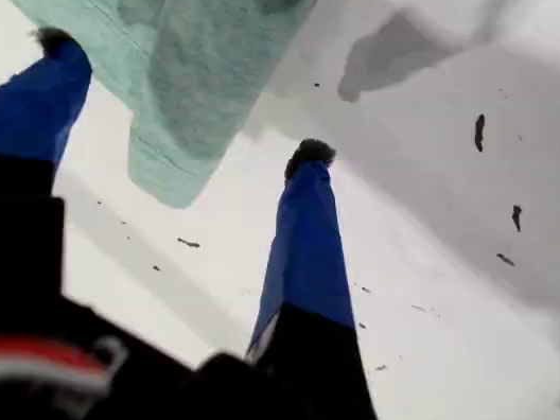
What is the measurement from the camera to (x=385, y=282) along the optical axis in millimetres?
206

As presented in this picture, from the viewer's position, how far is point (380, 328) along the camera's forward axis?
0.223 metres

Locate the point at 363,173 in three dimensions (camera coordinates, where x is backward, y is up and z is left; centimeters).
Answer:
(-17.9, 1.3, -2.9)

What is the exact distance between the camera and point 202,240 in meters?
0.236

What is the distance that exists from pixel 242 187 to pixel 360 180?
0.049 m

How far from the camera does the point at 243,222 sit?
0.714 ft

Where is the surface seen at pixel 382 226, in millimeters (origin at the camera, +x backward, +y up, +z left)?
(-190, -6, -38)

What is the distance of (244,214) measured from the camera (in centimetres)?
21.5

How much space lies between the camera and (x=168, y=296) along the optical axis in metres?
0.276

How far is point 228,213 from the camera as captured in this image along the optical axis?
21.8cm

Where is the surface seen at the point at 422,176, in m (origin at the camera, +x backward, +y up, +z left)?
(-0.170, 0.011, -0.047)

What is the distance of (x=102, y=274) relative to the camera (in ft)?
0.940

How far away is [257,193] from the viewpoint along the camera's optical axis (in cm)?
20.4
